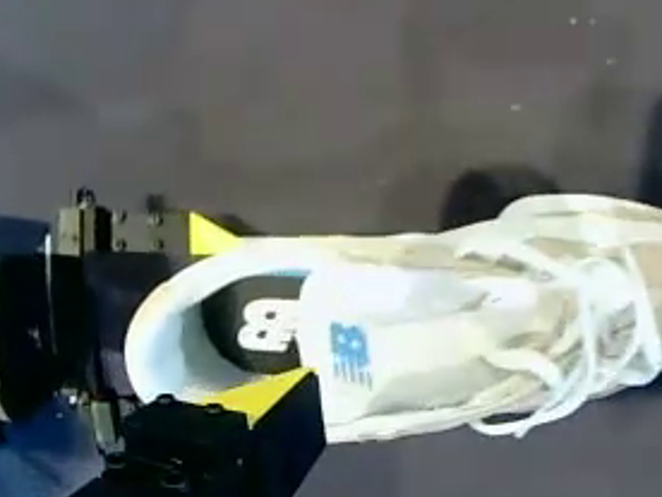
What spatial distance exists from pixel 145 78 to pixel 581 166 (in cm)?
28.3

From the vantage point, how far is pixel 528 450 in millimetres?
266

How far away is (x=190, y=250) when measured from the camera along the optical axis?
0.248 meters

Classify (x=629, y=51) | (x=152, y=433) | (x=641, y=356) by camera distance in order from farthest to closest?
(x=629, y=51)
(x=641, y=356)
(x=152, y=433)

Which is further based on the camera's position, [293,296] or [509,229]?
[293,296]

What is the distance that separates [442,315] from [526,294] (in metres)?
0.033

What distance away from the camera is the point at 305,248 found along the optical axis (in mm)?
207

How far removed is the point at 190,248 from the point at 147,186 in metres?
0.092

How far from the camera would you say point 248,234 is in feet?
0.977

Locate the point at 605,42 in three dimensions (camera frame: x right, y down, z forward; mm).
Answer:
(153, -120, 242)

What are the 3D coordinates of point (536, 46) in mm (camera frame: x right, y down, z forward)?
(112, -115, 252)

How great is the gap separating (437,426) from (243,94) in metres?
0.215

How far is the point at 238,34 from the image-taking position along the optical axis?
0.295m

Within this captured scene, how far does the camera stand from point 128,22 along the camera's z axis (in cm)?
31.7

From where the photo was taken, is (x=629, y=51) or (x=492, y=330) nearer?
(x=492, y=330)

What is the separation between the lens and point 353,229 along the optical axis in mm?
282

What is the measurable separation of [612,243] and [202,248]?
0.632 feet

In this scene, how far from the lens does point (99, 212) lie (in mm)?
238

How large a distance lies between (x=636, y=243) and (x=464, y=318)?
84 mm

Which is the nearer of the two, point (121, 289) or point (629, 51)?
point (629, 51)

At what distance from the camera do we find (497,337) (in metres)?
0.184

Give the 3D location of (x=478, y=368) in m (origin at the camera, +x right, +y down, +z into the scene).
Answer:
(0.054, 0.047, 0.184)

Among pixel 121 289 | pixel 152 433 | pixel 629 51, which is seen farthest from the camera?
pixel 121 289
